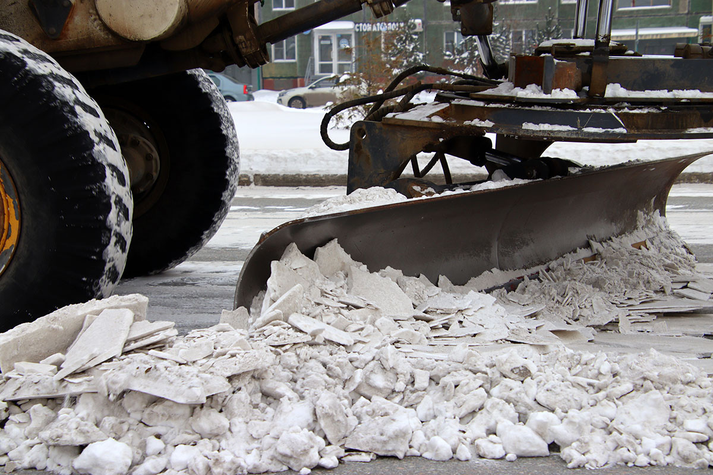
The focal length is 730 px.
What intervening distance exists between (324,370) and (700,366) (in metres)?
1.32

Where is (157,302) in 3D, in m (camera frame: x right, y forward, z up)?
(-1.09, 3.99, -0.36)

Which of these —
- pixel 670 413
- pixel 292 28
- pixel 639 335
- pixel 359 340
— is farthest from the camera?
pixel 292 28

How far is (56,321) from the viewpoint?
2459mm

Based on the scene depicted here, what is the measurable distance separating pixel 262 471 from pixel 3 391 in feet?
2.84

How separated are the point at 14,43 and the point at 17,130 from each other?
1.18ft

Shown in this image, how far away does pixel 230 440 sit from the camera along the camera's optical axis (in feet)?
6.88

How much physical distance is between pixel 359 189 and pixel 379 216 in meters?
0.35

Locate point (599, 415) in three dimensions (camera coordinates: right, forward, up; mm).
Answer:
(714, 2146, -525)

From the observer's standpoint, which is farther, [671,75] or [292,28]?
[292,28]

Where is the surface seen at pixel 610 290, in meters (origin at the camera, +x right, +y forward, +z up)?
(1.26, 3.63, -0.26)

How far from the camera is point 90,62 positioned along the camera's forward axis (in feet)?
11.3

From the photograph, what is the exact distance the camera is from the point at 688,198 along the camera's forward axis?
24.7ft

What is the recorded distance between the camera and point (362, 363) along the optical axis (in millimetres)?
2393

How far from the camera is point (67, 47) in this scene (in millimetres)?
3314

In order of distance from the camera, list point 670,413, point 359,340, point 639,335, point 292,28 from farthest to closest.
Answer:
1. point 292,28
2. point 639,335
3. point 359,340
4. point 670,413

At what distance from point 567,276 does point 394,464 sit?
1985 mm

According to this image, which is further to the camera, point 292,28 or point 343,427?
point 292,28

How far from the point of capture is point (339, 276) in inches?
118

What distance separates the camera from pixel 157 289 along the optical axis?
14.0 ft

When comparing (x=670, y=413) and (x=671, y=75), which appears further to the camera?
(x=671, y=75)

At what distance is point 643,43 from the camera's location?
26.6m

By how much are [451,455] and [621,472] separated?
46 centimetres
